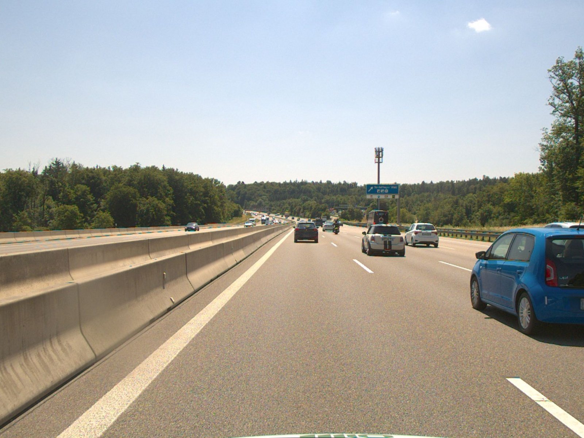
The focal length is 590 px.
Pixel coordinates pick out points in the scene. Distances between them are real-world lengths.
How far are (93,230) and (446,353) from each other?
66682 millimetres

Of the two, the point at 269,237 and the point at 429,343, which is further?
the point at 269,237

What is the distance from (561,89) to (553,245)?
259 ft

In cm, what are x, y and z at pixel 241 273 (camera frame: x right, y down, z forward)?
(-147, 152, 1717)

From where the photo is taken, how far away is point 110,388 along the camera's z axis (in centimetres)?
556

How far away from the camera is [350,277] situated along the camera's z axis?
16.1m

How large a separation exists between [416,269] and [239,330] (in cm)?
1168

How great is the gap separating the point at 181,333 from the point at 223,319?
1.28 m

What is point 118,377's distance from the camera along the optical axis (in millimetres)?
5761

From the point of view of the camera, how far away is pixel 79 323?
6193 millimetres

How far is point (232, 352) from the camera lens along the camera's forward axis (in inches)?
273

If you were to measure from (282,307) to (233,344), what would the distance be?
3203mm

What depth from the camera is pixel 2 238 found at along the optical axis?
159ft

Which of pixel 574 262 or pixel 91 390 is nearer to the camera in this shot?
pixel 91 390

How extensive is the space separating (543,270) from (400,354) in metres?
2.42

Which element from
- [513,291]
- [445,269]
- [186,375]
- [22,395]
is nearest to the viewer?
[22,395]

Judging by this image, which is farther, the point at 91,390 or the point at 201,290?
the point at 201,290

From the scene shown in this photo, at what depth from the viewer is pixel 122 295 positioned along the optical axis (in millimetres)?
7749

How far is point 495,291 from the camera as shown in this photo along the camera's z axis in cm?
966

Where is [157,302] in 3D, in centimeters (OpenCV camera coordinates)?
(-208, 122, 921)

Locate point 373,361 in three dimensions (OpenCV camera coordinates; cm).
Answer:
(90, 149, 648)

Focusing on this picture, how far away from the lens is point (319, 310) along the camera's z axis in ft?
33.8

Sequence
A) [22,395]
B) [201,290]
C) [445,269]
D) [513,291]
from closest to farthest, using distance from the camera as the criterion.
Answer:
[22,395], [513,291], [201,290], [445,269]
